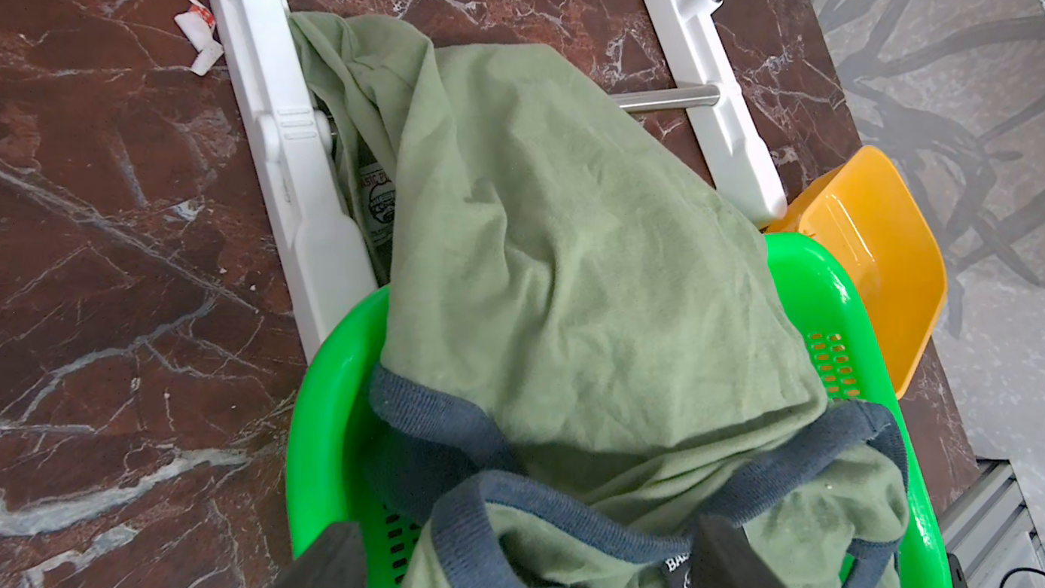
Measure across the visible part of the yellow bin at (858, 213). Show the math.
Real size ~ 17.9 cm
Edges: (817, 180), (933, 328)
Size in pixels = sqrt((933 - 817)**2 + (328 - 180)**2) = 188 px
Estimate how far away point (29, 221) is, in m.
0.219
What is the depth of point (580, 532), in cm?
18.3
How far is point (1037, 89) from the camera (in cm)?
56.9
